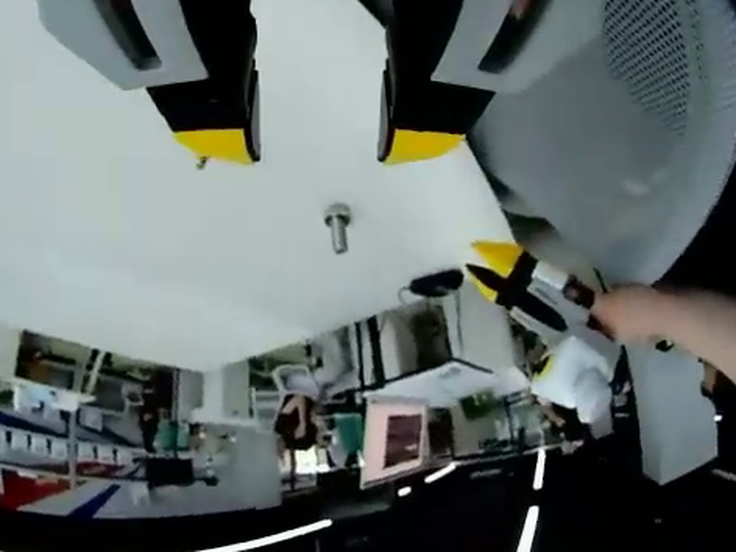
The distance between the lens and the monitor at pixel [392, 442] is 33 inches.
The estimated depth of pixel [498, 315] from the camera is 85 inches.
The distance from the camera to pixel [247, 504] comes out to 180 inches.
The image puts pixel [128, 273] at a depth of 19 inches.
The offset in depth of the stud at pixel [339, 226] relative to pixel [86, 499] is -89 inches.
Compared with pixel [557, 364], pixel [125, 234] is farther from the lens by 6 inches.
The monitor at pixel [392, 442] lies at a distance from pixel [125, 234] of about 32 inches.
